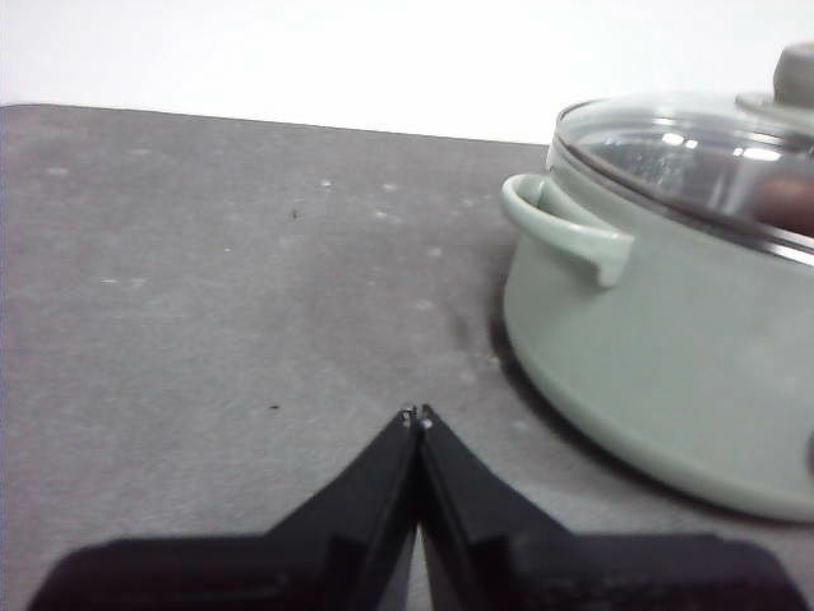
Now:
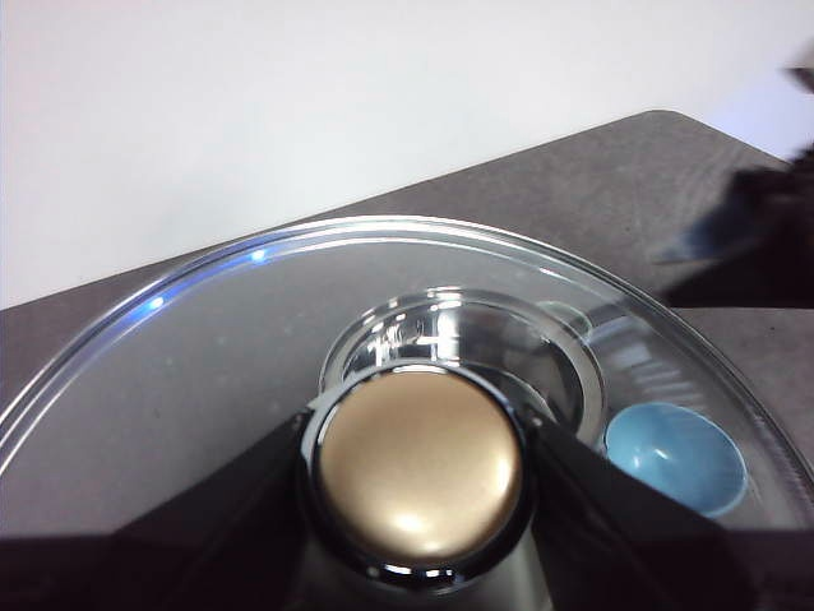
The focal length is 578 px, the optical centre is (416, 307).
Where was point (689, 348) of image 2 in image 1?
moved
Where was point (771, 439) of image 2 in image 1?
moved
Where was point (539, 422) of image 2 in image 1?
on the gripper
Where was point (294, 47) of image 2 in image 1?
out of view
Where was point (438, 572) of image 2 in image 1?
moved
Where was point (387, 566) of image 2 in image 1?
moved
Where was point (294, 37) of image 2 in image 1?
out of view
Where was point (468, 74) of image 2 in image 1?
[756, 31]
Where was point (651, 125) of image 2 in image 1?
out of view
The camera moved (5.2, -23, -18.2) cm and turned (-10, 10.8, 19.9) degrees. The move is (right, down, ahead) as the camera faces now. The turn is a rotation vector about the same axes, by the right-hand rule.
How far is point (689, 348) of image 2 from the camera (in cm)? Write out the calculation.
In image 1: it moved, so can't triangulate
Estimated depth ≈ 21.3 cm
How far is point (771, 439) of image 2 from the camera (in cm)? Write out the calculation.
In image 1: it moved, so can't triangulate
Estimated depth ≈ 19.0 cm
